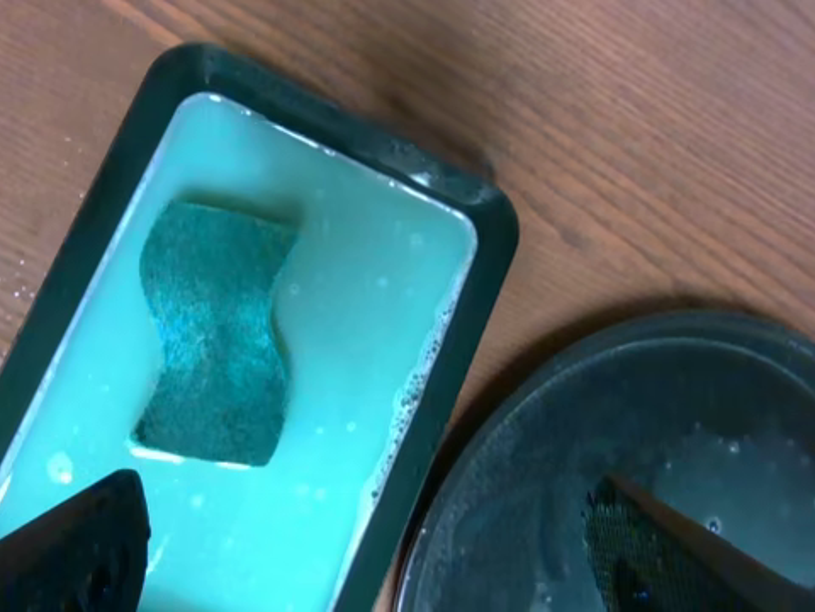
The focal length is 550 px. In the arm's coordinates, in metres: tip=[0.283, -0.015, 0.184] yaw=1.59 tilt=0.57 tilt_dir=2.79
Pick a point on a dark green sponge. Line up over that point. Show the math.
Dark green sponge: pixel (214, 254)
Where the gripper would land: (283, 400)
Error right in the picture ≈ -0.034 m
Error up in the picture ≈ 0.068 m
Picture right, in the arm's axes = (cos(yaw), sin(yaw)) = (cos(1.59), sin(1.59)) = (-0.019, 1.000)
Picture up, in the arm's axes = (-sin(yaw), cos(yaw)) = (-1.000, -0.019)
Move = error right × picture right + error up × picture up = -0.034 × (-0.019, 1.000) + 0.068 × (-1.000, -0.019) = (-0.067, -0.035) m
Target = tip + move = (0.283, -0.015) + (-0.067, -0.035) = (0.216, -0.050) m
Length of the move = √((-0.067)² + (-0.035)²) = 0.076 m
Lined up before moving (within 0.02 m)? 0.076 ≥ 0.02, so no
